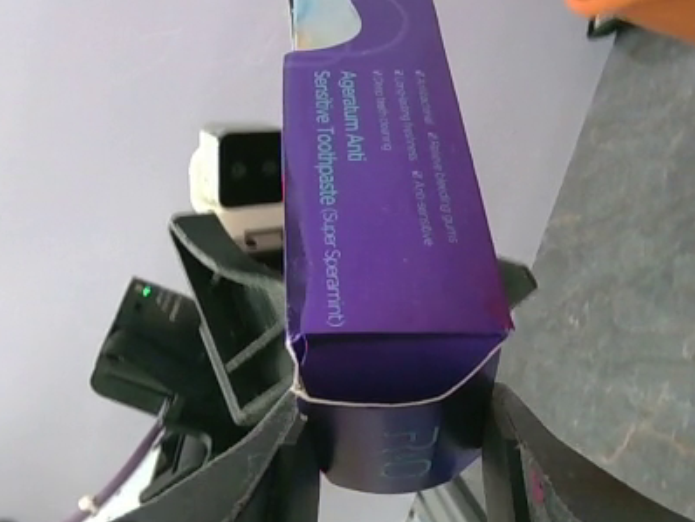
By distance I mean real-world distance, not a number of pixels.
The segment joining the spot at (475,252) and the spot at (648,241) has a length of 51.4 centimetres.
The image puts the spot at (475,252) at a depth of 11.8 centimetres.
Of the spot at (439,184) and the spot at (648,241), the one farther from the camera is the spot at (648,241).
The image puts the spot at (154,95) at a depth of 76.6 centimetres.
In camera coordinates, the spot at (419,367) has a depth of 11.2 centimetres.
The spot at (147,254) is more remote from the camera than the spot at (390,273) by 67.8 centimetres.
